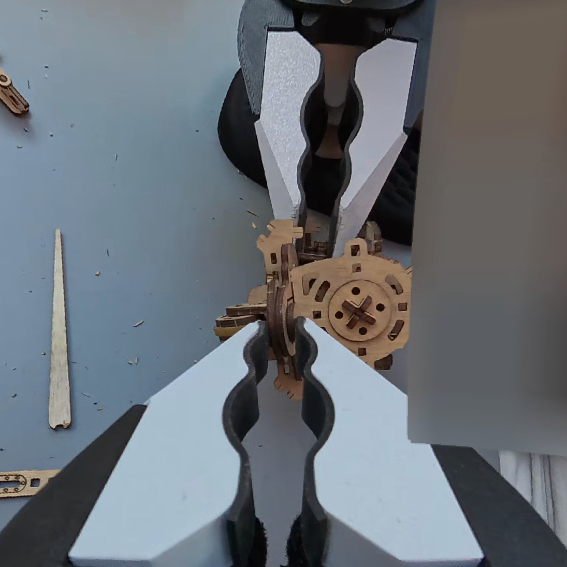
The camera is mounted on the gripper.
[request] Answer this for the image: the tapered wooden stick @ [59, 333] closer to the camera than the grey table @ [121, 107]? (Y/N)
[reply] Y
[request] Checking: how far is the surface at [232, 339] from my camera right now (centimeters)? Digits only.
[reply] 11.8
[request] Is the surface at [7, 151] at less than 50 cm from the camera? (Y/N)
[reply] Y
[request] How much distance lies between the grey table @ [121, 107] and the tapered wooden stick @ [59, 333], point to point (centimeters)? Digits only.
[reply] 16.2
